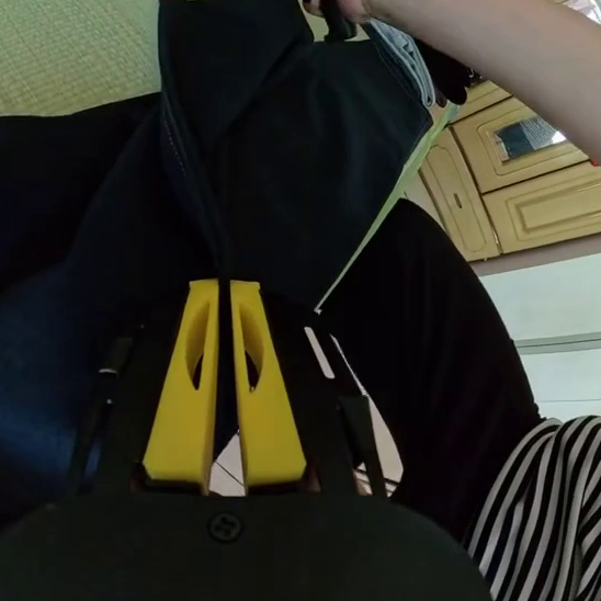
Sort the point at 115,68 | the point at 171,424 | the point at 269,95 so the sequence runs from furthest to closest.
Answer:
the point at 269,95
the point at 115,68
the point at 171,424

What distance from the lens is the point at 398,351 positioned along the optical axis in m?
0.443

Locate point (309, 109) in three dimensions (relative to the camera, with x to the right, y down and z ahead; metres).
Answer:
(0.021, -0.228, 0.334)

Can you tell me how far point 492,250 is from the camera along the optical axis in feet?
5.569

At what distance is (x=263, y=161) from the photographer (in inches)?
10.98

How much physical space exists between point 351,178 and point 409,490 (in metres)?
0.397

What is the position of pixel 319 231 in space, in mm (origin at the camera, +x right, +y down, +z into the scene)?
(21, -68, 309)

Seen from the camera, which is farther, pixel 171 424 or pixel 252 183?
pixel 252 183

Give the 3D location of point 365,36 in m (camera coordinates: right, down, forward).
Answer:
(0.199, -0.629, 0.592)

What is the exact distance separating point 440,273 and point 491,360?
0.458 feet

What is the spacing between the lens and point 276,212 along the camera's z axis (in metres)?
0.279

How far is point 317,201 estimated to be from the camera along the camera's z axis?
0.314 m

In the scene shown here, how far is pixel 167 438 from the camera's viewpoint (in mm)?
64

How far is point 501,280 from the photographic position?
1777mm

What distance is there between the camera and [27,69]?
0.155 m

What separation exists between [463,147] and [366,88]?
4.278 feet

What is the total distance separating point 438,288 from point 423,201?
5.145ft

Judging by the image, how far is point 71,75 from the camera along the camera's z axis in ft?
0.607

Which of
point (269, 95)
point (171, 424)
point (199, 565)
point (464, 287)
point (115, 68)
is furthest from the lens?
point (464, 287)

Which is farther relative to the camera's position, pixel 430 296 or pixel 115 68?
pixel 430 296

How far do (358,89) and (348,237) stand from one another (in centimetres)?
27.8

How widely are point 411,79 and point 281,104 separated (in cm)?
58.7

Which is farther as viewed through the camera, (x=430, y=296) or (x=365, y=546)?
(x=430, y=296)
